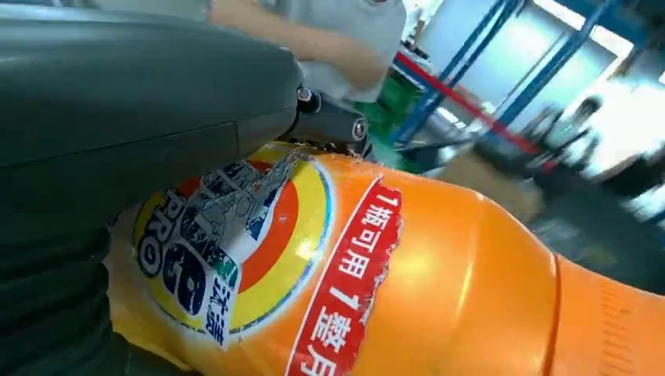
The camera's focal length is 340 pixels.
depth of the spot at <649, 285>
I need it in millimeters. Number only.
736
